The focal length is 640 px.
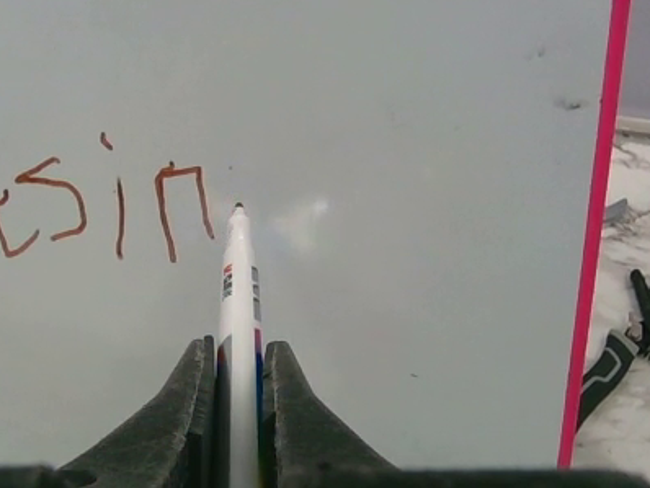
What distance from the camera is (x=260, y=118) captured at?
21.7 centimetres

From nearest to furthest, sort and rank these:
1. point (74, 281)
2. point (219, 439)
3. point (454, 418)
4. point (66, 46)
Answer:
1. point (219, 439)
2. point (66, 46)
3. point (74, 281)
4. point (454, 418)

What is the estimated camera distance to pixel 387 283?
242mm

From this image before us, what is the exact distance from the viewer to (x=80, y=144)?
217 mm

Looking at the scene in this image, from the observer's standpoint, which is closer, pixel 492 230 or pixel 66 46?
pixel 66 46

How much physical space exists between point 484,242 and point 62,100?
15.6 cm

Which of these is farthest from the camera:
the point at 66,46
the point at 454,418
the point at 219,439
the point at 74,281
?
the point at 454,418

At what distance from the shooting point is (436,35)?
212 mm

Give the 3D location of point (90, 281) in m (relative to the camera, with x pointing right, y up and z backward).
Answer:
(-0.089, -0.014, -0.235)

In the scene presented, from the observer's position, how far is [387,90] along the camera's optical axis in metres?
0.217

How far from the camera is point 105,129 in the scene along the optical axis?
0.707ft

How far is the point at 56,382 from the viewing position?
250 mm

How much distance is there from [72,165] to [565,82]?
16.9 cm

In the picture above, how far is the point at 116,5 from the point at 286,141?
0.070 metres

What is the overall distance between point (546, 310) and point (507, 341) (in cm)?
1.9

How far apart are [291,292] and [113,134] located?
3.38 inches

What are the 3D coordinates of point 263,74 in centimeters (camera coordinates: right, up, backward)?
(-2.0, 5.6, -21.3)

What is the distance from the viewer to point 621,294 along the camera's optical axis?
44.4 cm

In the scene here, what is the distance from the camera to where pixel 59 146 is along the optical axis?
216mm

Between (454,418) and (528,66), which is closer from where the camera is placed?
(528,66)

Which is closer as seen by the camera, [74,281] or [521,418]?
[74,281]

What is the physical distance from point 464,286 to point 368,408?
6.5 centimetres

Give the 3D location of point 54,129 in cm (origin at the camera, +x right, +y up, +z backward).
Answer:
(-9.3, 3.9, -21.4)
